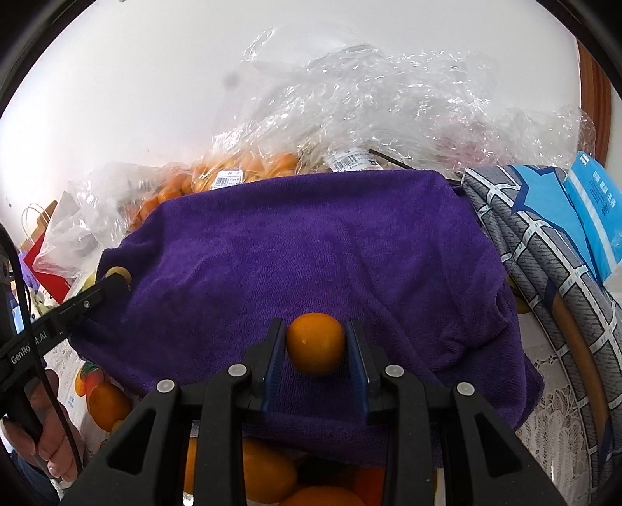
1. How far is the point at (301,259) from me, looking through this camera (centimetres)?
Around 19 centimetres.
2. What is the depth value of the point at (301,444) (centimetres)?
It's 8 centimetres away.
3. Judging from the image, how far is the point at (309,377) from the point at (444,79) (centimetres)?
I'd say 36 centimetres.
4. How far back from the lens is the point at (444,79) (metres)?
About 0.21 metres from the camera.
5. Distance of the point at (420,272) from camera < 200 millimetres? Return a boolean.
true
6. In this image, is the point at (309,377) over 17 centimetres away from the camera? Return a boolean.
false
